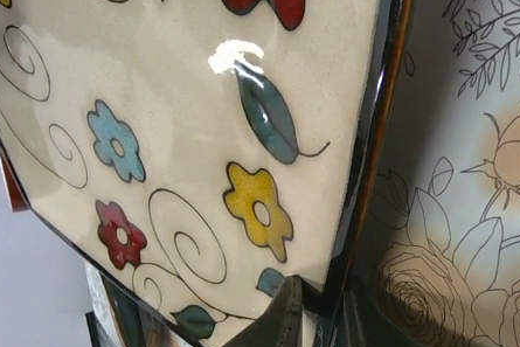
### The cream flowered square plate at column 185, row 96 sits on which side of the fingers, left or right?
left

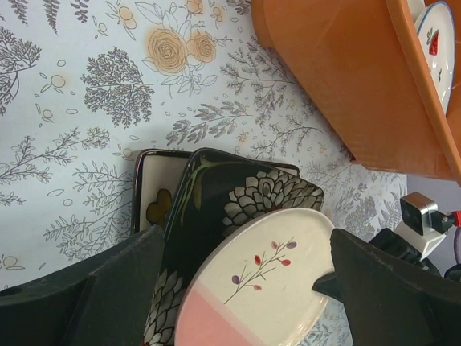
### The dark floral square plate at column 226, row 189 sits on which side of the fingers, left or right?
left

